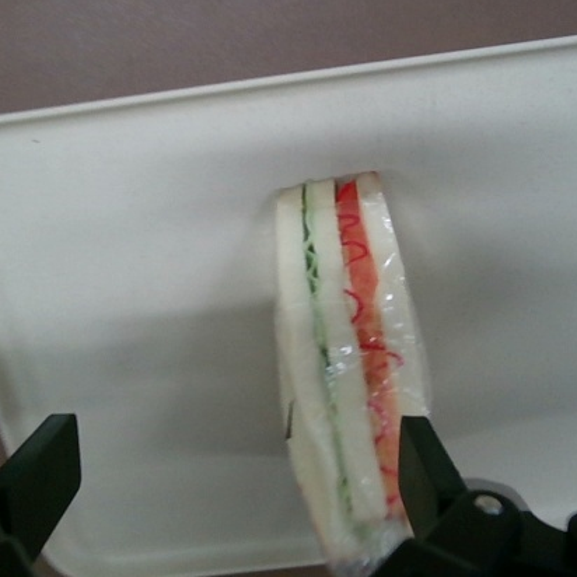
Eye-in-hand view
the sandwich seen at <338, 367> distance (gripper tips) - 49 mm
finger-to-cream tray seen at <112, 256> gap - 128 mm
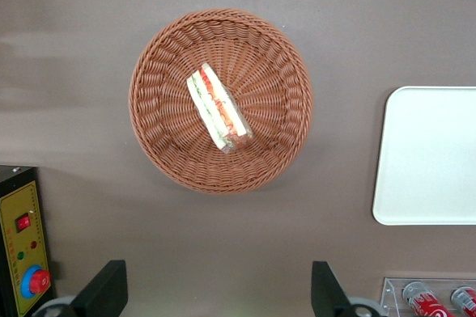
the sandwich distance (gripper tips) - 332 mm
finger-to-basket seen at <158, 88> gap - 436 mm
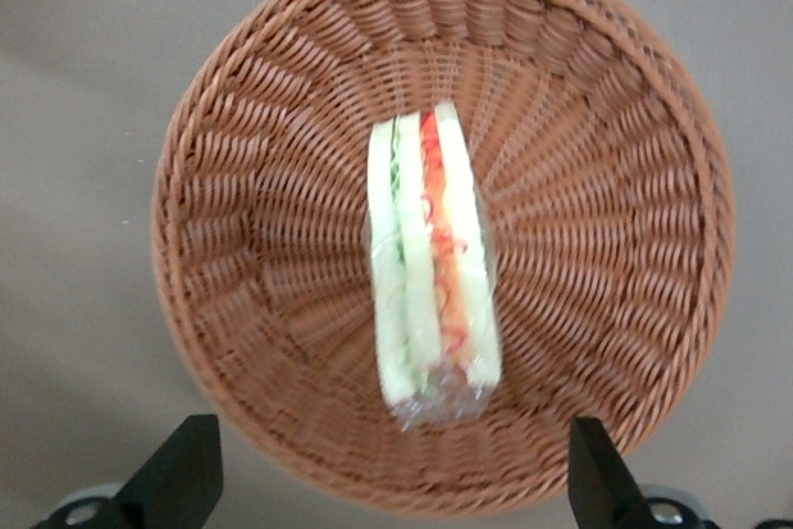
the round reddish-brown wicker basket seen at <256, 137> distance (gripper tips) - 217 mm
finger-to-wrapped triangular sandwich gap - 95 mm
